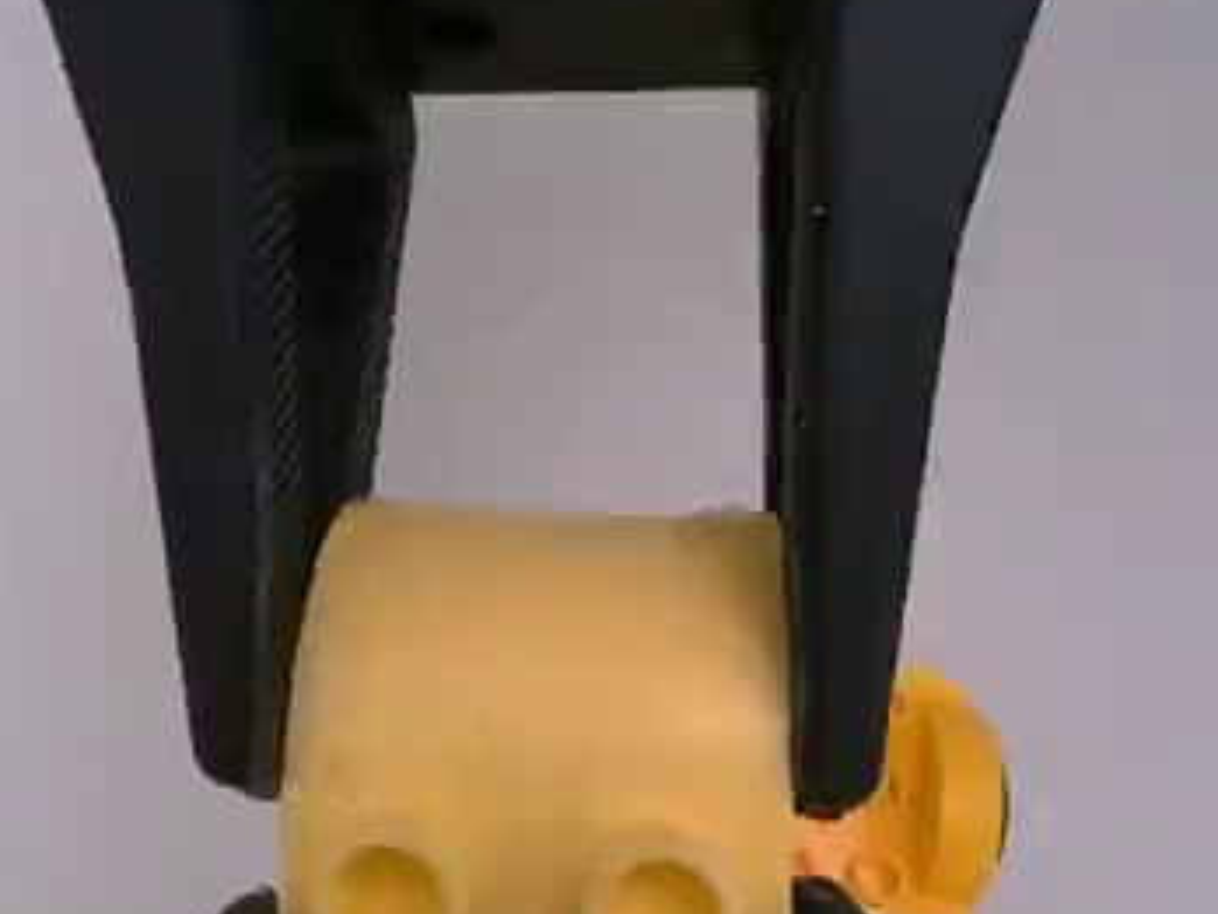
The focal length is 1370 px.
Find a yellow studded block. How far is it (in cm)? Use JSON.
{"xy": [540, 786], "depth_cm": 8.3}
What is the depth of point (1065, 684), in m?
0.282
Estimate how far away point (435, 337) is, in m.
0.301
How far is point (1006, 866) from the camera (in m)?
0.267
